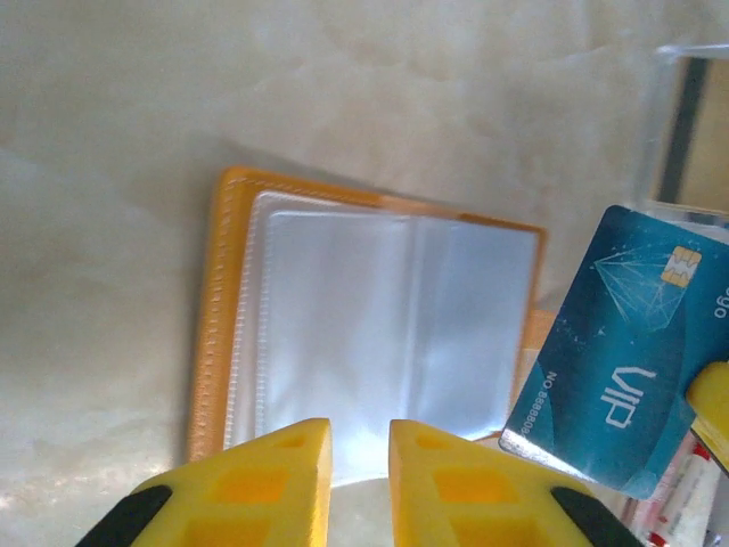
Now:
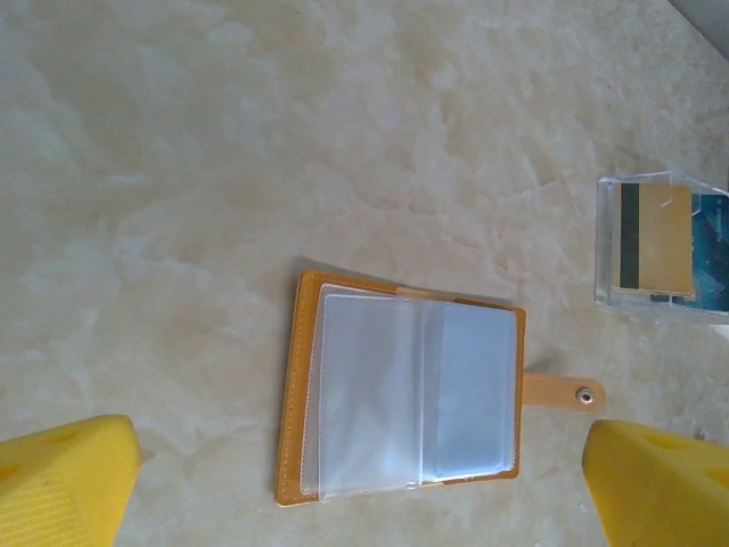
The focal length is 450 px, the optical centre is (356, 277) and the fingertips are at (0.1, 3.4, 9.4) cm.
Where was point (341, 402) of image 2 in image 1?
[290, 377]
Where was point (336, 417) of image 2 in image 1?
[283, 398]
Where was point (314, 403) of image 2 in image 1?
[246, 381]
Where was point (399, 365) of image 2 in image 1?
[378, 314]
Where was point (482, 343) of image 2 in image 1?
[491, 277]
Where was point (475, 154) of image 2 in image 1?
out of view
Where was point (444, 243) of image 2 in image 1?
[455, 128]
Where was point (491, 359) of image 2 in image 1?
[499, 298]
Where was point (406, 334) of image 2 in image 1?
[391, 270]
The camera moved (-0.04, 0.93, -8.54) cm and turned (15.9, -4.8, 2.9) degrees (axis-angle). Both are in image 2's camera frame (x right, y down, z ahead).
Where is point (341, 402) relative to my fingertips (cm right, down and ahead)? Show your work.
In image 1: (290, 377)
Lens distortion: small
With the camera's turn undone = (290, 377) rotated by (-15.9, 4.8, -2.9) degrees = (332, 522)
Disparity in y = 522 - 402 = 120 px
Pixels from centre = 522 - 277 = 245 px
Depth = (focal length * move down - pixels from centre * move ahead) / disparity = (450 * 0.93 - 245 * (-8.54)) / 120 = (418.5 - (-2092.3)) / 120 = 2510.8 / 120 = 20.9 cm
Right of the camera = (x - centre x) * depth / focal length = (341 - 356) * 20.9 / 450 = -0.7 cm
Down from the camera = (y - centre y) * depth / focal length = (402 - 277) * 20.9 / 450 = 5.8 cm
From the fingertips = (right, down, depth) - fingertips = (-0.7, 5.8, 20.9) - (0.1, 3.4, 9.4) = (-0.8, 2.4, 11.5) cm
If I closed now, would that point be between the fingertips? no
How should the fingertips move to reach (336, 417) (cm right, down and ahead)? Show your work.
In image 1: (283, 398)
Lens distortion: small
With the camera's turn undone = (283, 398) rotated by (-15.9, 4.8, -2.9) degrees = (325, 548)
Disparity in y = 548 - 417 = 131 px
Pixels from centre = 548 - 277 = 271 px
Depth = (focal length * move down - pixels from centre * move ahead) / disparity = (450 * 0.93 - 271 * (-8.54)) / 131 = (418.5 - (-2314.34)) / 131 = 2732.84 / 131 = 20.9 cm
Right of the camera = (x - centre x) * depth / focal length = (336 - 356) * 20.9 / 450 = -0.9 cm
Down from the camera = (y - centre y) * depth / focal length = (417 - 277) * 20.9 / 450 = 6.5 cm
From the fingertips = (right, down, depth) - fingertips = (-0.9, 6.5, 20.9) - (0.1, 3.4, 9.4) = (-1.0, 3.1, 11.5) cm
If I closed now, would that point be between the fingertips? no
